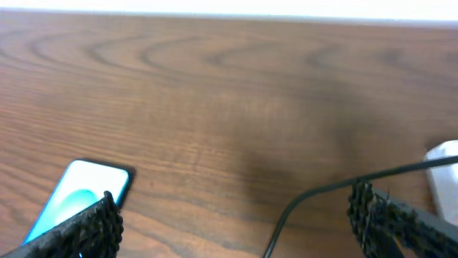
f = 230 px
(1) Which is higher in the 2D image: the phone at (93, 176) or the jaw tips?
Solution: The phone at (93, 176)
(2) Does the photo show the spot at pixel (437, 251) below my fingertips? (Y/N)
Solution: Y
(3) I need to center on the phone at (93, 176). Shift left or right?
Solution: Left
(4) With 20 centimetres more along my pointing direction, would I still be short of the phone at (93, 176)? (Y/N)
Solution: N
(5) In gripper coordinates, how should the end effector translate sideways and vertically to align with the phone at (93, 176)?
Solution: Left: 13.9 centimetres, down: 7.4 centimetres
